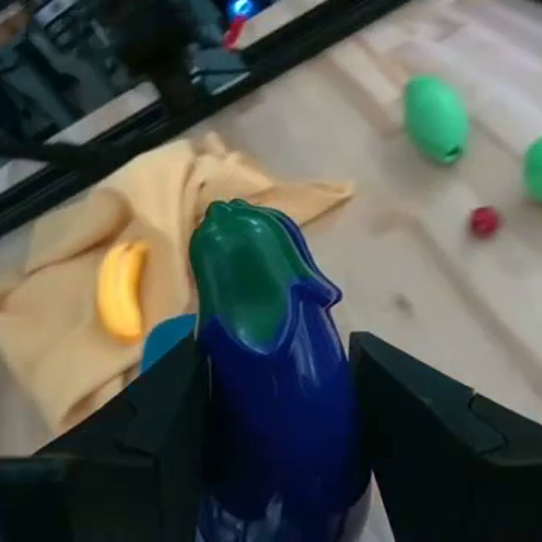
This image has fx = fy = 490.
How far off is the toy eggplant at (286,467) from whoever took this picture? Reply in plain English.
Maybe 85 millimeters.
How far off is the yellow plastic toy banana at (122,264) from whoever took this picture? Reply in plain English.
Maybe 445 millimeters.
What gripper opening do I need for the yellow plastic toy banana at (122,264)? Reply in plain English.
Maybe 37 millimeters.
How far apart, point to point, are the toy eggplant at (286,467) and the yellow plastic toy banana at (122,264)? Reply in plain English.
About 381 millimeters.
